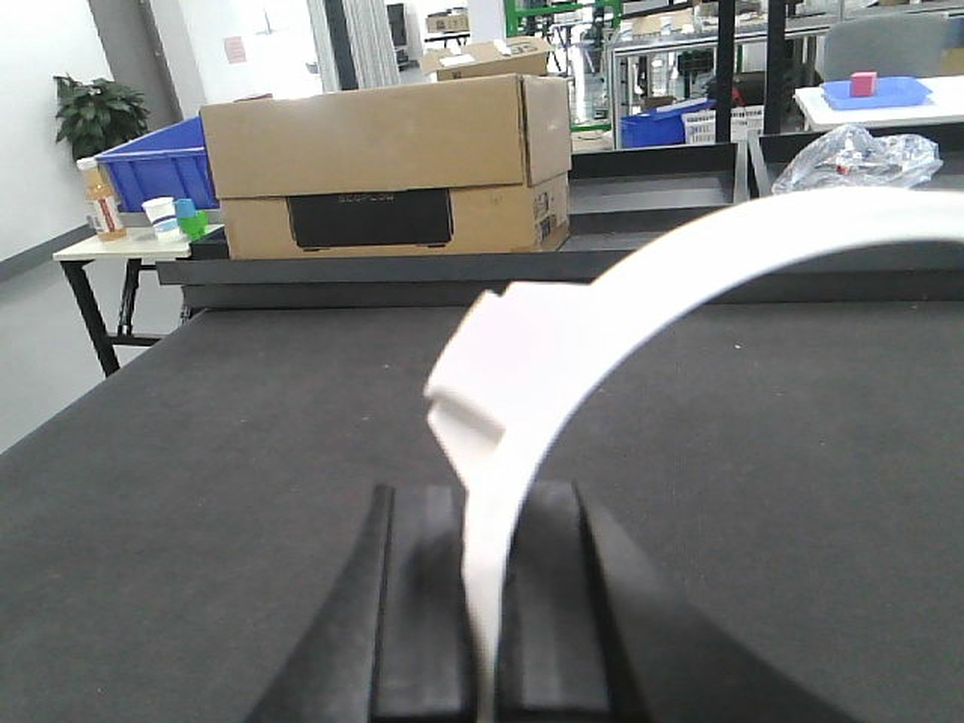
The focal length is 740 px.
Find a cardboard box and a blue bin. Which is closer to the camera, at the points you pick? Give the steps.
Cardboard box: pixel (437, 166), depth: about 97.5 cm
Blue bin: pixel (152, 172), depth: about 169.6 cm
Compare the depths: 97.5 < 169.6
Closer: cardboard box
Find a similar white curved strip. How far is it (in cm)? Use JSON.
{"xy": [533, 347], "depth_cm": 9.9}
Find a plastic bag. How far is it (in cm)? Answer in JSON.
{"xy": [845, 157], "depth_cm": 99.9}
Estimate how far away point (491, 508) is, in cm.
9.0
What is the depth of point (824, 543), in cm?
55.6
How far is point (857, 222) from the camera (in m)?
0.096
